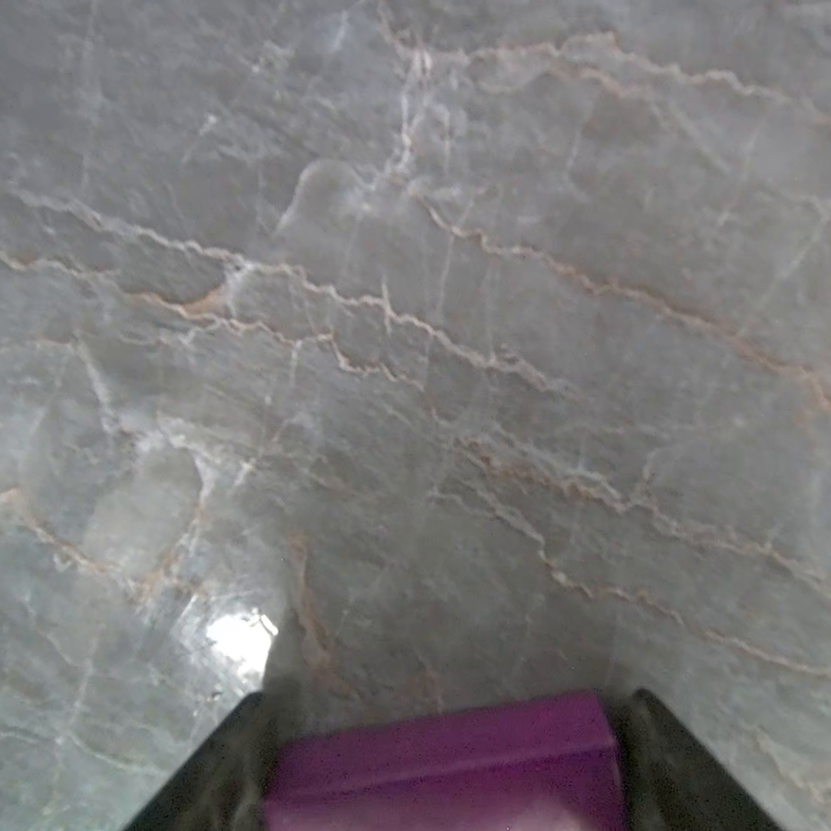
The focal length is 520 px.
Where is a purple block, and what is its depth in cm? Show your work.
Pixel: (483, 792)
Endpoints: (267, 828), (619, 782)
Span in the image = √((619 − 267)² + (828 − 782)²) = 355 px
Physical span ≈ 5.7 cm
Depth = focal length × physical span ÷ span in the image = 520 × 5.7 ÷ 355 = 8.3 cm
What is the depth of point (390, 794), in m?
0.082
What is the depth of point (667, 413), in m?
0.091
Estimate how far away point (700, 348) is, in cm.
9.0
